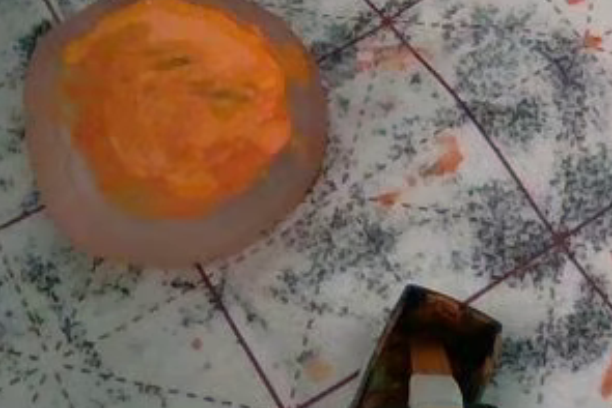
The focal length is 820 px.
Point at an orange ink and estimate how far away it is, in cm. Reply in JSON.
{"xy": [175, 88], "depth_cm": 26.4}
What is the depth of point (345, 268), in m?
0.25
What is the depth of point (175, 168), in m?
0.25
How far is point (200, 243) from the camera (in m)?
0.24
